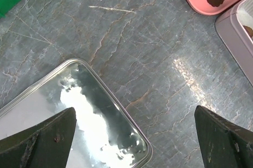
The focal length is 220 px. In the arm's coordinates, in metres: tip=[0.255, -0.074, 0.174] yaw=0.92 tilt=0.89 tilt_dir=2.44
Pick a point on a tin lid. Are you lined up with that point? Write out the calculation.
Tin lid: pixel (90, 122)
Spot straight below the gripper: (129, 98)
Error right in the picture ≈ -0.055 m
Error up in the picture ≈ -0.034 m
Picture right, in the arm's axes = (cos(yaw), sin(yaw)) = (cos(0.92), sin(0.92)) = (0.606, 0.796)
Picture up, in the arm's axes = (-sin(yaw), cos(yaw)) = (-0.796, 0.606)
Move = error right · picture right + error up · picture up = -0.055 · (0.606, 0.796) + (-0.034) · (-0.796, 0.606) = (-0.006, -0.064) m
New position = tip + move = (0.255, -0.074) + (-0.006, -0.064) = (0.249, -0.138) m
Length of the move = √((-0.006)² + (-0.064)²) = 0.064 m
Lined up (within 0.02 m)? 0.064 ≥ 0.02, so no
